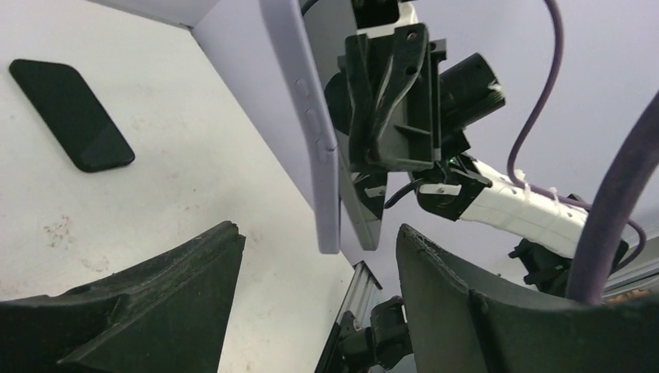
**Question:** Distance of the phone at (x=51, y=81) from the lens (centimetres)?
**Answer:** 40.1

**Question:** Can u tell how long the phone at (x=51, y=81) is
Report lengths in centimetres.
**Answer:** 15.5

